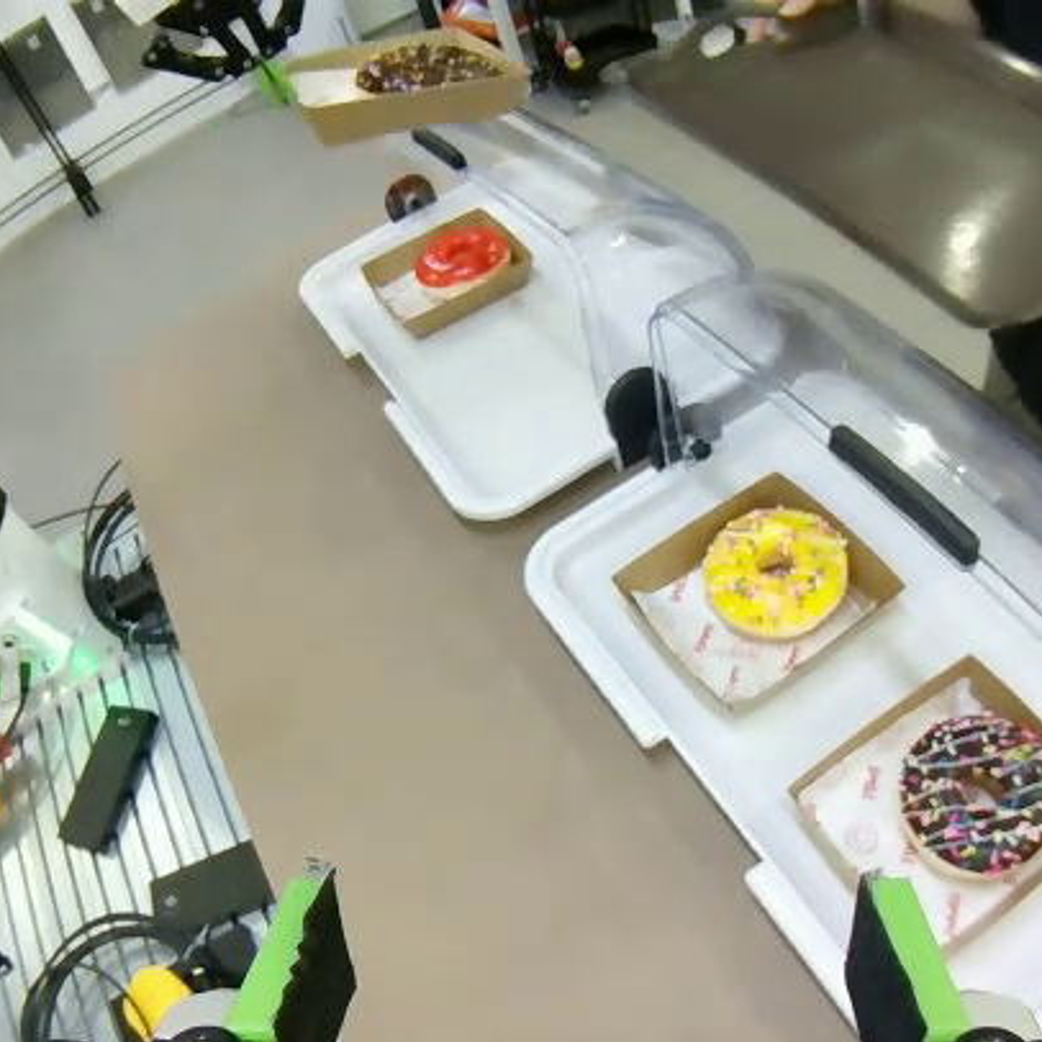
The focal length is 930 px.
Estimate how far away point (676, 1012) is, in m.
0.49
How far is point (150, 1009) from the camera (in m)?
0.67
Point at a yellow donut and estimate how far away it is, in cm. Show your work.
Pixel: (773, 571)
Opposite edges: (704, 574), (848, 574)
Size in pixels = 848 − 704 = 144 px
Real size ≈ 9.3 cm
Distance from the camera = focal length × real size ÷ size in pixels = 930 × 9.3 ÷ 144 = 60.1 cm
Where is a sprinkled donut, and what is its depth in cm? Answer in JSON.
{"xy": [979, 776], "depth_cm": 47.2}
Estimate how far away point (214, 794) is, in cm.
81.0
